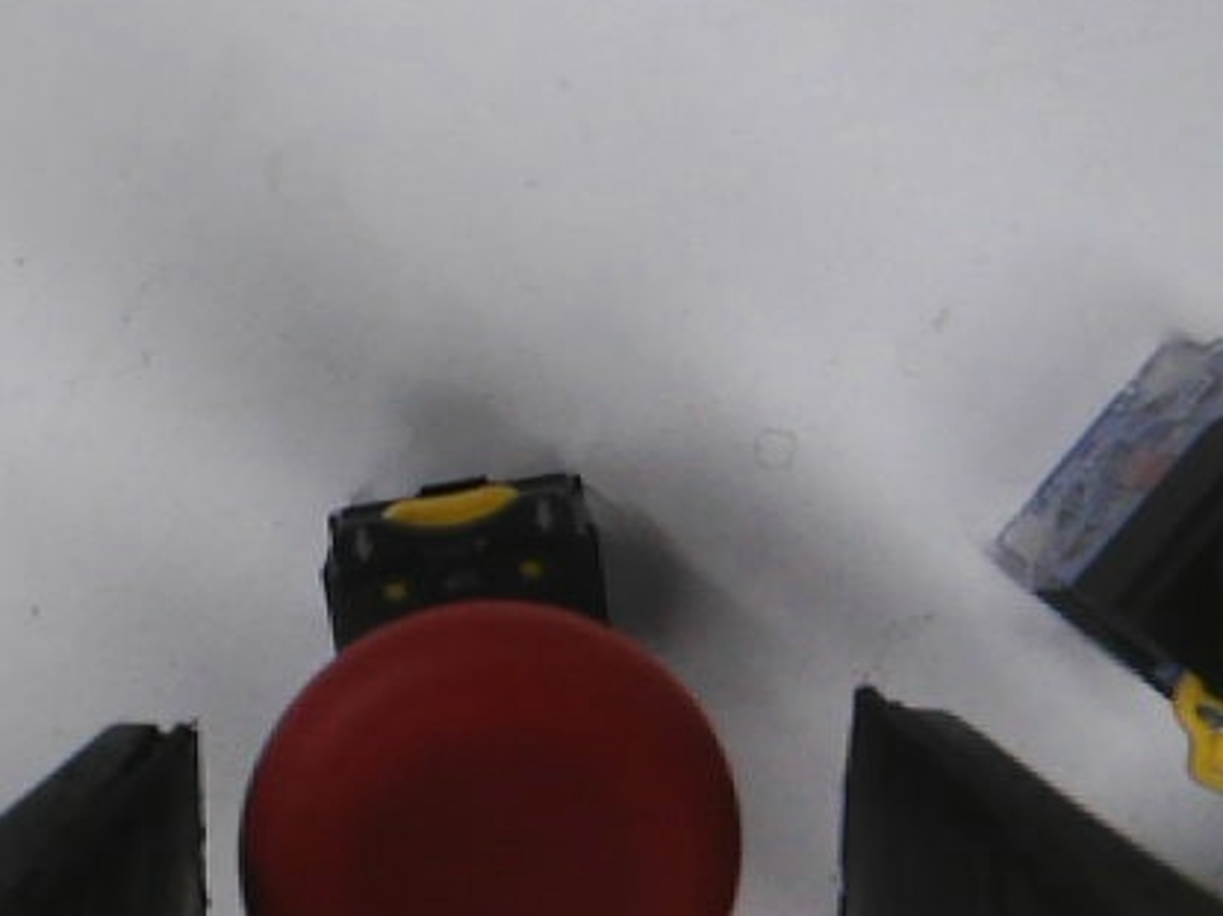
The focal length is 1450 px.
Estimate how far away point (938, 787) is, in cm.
10.0
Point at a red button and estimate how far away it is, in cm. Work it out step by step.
Location: (496, 832)
Opposite edges: (243, 846), (738, 846)
Size in the image = 738 - 243 = 495 px
Real size ≈ 3.8 cm
Distance from the camera = focal length * real size / size in the image = 1450 * 3.8 / 495 = 11.1 cm
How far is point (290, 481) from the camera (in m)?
0.18
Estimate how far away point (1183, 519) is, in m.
0.16
